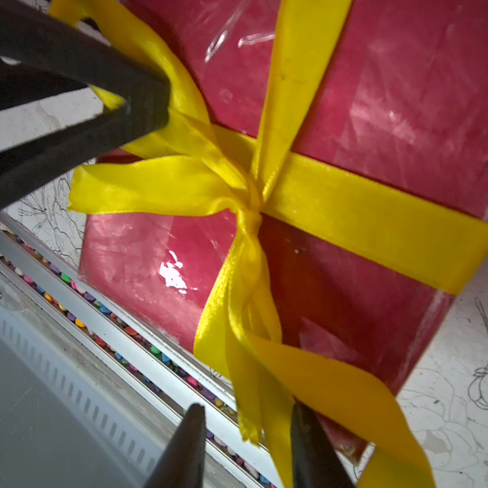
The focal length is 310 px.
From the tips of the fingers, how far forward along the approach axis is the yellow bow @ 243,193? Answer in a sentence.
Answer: The approach depth from the fingertips to the yellow bow @ 243,193 is about 1.2 in.
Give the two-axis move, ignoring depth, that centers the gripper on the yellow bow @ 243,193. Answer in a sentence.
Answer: Lining up the fingers on the yellow bow @ 243,193 means moving them 0.1 in to the left and 2.3 in up.
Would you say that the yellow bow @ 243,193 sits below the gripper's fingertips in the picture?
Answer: No.
